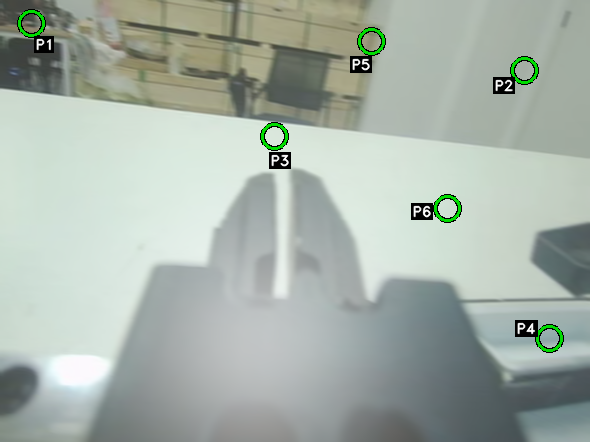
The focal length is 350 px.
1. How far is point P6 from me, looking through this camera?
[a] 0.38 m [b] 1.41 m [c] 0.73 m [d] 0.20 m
a
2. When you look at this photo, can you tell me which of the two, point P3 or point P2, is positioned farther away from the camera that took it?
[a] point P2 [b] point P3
a
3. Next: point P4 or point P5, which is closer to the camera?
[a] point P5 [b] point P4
b
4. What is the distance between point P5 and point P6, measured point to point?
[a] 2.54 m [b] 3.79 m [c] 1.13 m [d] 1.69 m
a
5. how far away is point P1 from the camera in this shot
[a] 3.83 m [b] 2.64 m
b
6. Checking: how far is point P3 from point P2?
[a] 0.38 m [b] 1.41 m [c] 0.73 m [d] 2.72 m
d
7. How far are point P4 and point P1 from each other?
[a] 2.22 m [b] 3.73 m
b
